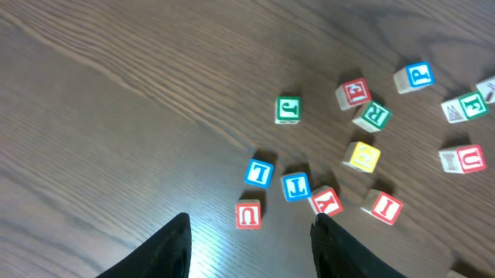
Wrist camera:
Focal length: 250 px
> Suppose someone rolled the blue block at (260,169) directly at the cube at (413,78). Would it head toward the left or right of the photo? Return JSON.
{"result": "right"}
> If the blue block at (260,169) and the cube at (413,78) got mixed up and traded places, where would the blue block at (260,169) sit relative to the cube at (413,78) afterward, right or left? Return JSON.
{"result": "right"}
